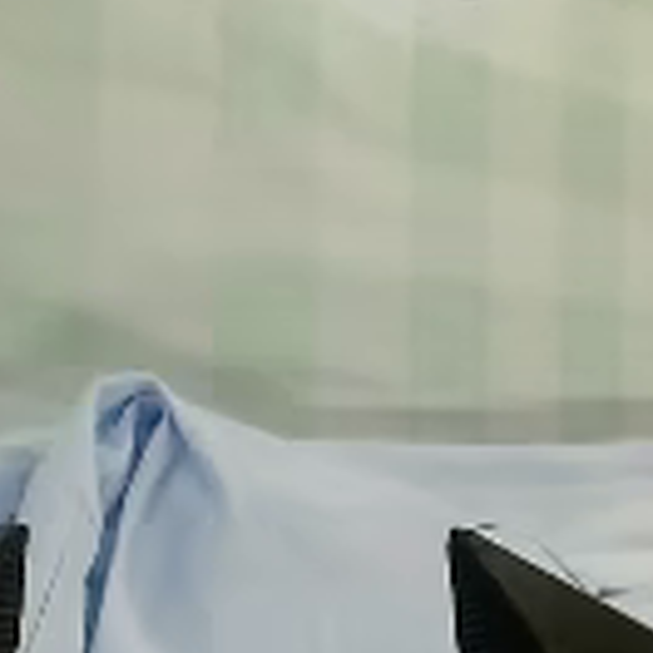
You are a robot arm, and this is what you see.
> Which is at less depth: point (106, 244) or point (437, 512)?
point (106, 244)
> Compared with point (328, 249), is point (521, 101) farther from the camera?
yes
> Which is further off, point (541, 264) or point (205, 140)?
point (541, 264)
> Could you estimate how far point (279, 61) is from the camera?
about 36 centimetres
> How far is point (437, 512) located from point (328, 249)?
about 9 centimetres
